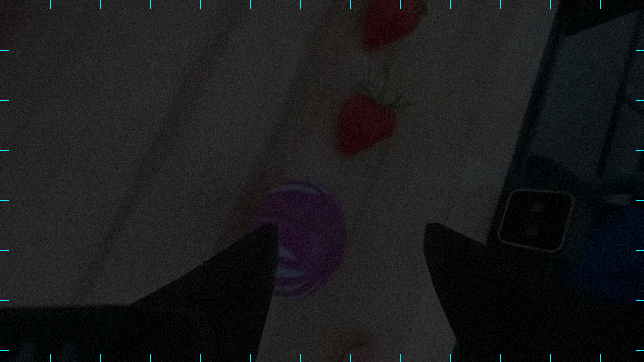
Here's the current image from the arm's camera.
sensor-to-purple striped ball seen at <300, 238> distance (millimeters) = 142
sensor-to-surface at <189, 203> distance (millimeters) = 159
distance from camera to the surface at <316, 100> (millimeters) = 188
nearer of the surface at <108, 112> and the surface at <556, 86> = surface at <108, 112>
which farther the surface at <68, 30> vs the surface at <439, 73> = surface at <439, 73>
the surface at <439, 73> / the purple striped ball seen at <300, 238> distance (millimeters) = 161
